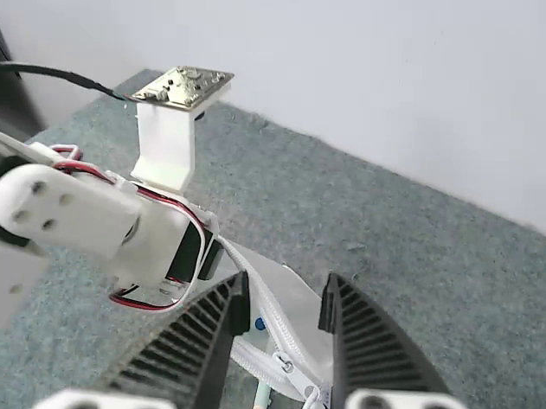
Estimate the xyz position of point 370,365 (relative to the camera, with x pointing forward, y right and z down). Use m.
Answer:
(0.085, 0.021, 0.035)

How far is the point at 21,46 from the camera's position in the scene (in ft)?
3.638

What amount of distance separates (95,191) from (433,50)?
1.277ft

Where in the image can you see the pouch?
[282,321]

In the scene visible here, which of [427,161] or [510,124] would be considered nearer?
[510,124]

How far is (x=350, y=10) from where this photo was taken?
444mm

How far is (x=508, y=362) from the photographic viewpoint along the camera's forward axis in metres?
0.354

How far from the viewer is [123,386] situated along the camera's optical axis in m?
0.077

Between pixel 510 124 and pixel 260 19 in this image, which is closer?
pixel 510 124

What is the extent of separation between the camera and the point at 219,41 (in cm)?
60.6

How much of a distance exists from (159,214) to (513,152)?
1.310 ft

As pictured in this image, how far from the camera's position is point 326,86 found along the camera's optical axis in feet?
1.732

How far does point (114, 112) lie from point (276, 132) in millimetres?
278

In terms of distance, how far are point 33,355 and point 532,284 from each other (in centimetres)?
50.6

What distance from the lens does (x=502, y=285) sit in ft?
1.306

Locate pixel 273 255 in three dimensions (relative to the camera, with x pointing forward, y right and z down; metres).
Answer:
(0.435, 0.001, 0.057)

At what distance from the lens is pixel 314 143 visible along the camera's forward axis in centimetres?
55.6

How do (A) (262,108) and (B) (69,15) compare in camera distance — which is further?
(B) (69,15)

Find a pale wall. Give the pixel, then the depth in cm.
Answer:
(386, 83), 47.1 cm
